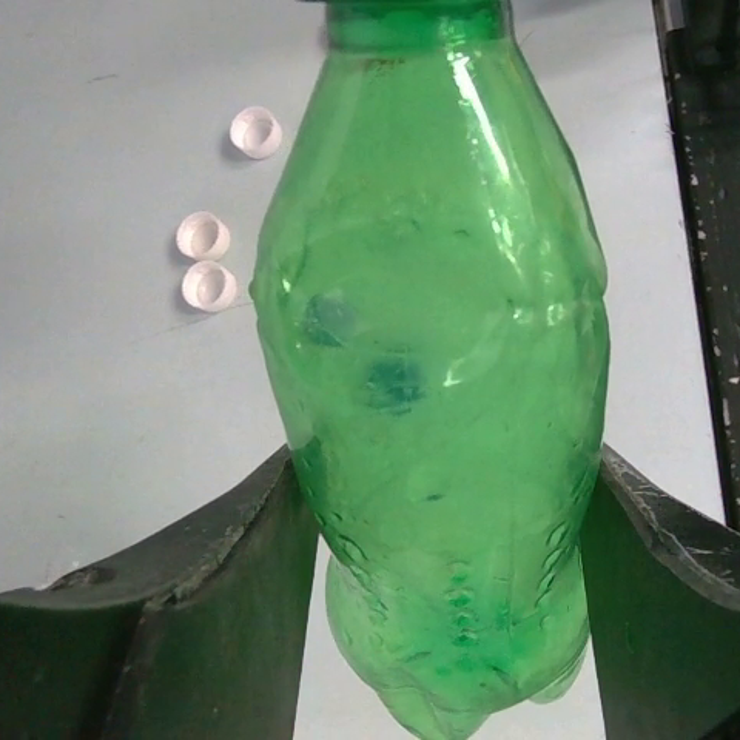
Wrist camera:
For the white bottle cap @ (x=208, y=289) and the green bottle @ (x=430, y=281) to be equally far from the camera by moving only the green bottle @ (x=430, y=281), should the green bottle @ (x=430, y=281) go toward the camera or away from the camera?
Options: toward the camera | away from the camera
Answer:
away from the camera
Is it false that the white bottle cap @ (x=208, y=289) sits left of the photo's centre?
Options: yes | no
Answer:
no
If this photo were flipped top-to-bottom, on which side would the white bottle cap @ (x=208, y=289) appear, right or left?
Options: right | left
Answer:
left
